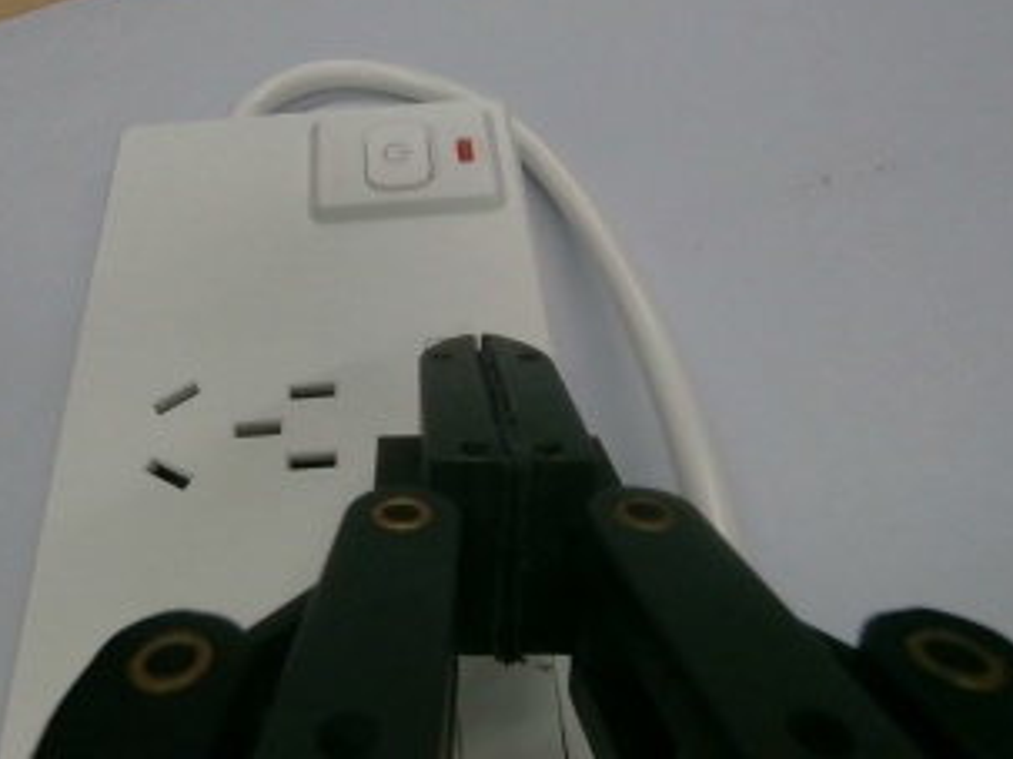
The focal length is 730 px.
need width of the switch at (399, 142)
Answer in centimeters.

approximately 1.3 cm

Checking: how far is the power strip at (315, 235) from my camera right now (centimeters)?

approximately 14.1 cm

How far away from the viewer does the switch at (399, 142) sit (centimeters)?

approximately 14.9 cm

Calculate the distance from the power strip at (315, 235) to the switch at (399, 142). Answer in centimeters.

approximately 2.7 cm

